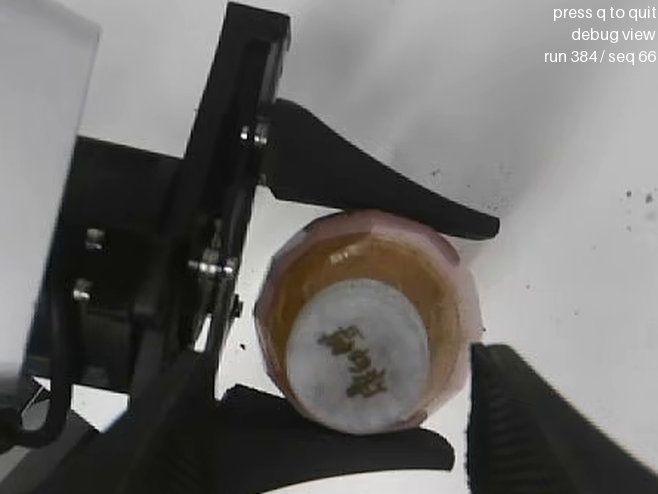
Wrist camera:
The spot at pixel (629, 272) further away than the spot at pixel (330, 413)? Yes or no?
yes

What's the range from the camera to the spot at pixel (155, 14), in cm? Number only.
36.3

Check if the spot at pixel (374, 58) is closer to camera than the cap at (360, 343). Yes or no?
no

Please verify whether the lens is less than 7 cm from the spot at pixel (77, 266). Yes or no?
no

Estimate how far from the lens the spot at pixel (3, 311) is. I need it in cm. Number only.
12.2

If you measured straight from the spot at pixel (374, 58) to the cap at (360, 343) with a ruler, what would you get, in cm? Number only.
24.0

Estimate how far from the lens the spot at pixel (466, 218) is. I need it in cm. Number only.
20.5

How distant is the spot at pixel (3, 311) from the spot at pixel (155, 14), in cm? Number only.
27.3

